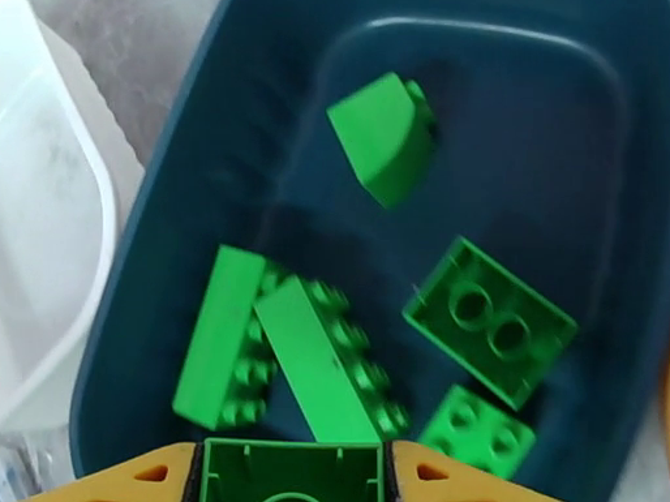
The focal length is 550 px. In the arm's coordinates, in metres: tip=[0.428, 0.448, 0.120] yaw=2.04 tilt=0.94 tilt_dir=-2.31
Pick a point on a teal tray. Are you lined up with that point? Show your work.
Teal tray: pixel (652, 121)
Spot straight below the gripper: (297, 468)
Offset right in the picture ≈ 0.095 m
Offset up in the picture ≈ 0.088 m
Picture right, in the arm's axes = (cos(yaw), sin(yaw)) = (cos(2.04), sin(2.04)) = (-0.452, 0.892)
Picture up, in the arm's axes = (-sin(yaw), cos(yaw)) = (-0.892, -0.452)
Move = offset right × picture right + offset up × picture up = 0.095 × (-0.452, 0.892) + 0.088 × (-0.892, -0.452) = (-0.121, 0.045) m
Target = tip + move = (0.428, 0.448) + (-0.121, 0.045) = (0.307, 0.493) m
Distance to move = √((-0.121)² + 0.045²) = 0.129 m
Lined up (within 0.02 m)? 0.129 ≥ 0.02, so no
